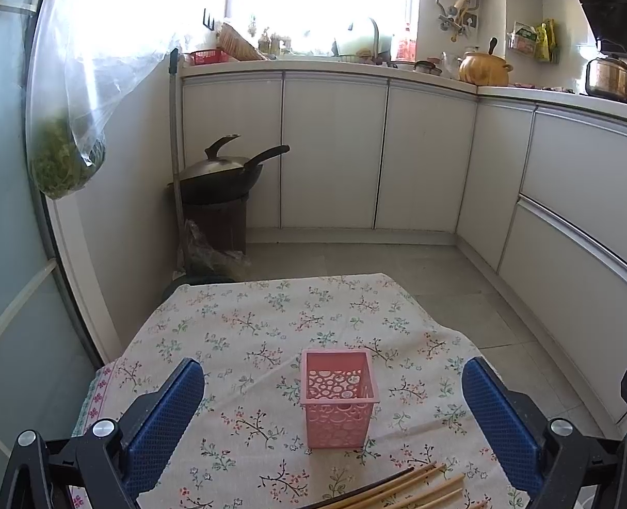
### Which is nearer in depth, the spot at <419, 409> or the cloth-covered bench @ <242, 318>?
the spot at <419, 409>

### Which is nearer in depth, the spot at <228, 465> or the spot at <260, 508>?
the spot at <260, 508>

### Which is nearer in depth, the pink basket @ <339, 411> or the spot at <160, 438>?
the spot at <160, 438>

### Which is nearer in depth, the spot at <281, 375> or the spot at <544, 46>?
the spot at <281, 375>

